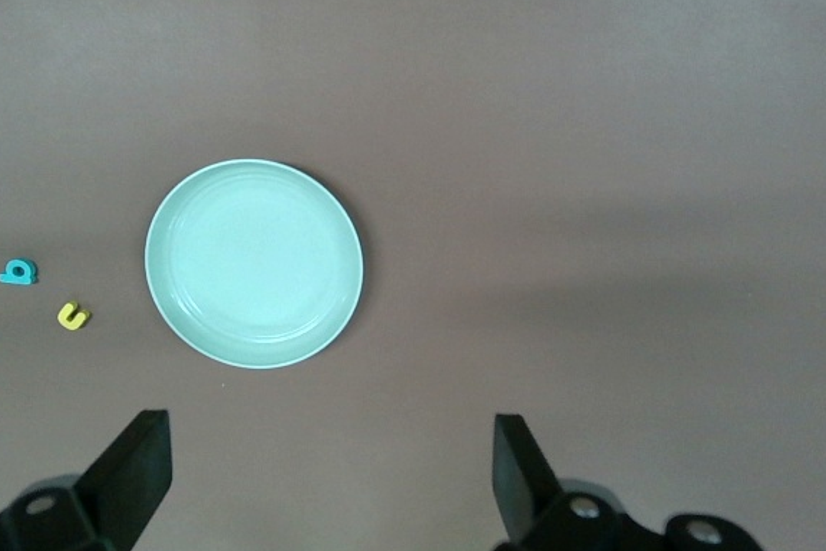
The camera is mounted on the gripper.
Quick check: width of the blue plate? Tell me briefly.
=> In reality, the blue plate is 19.8 centimeters wide.
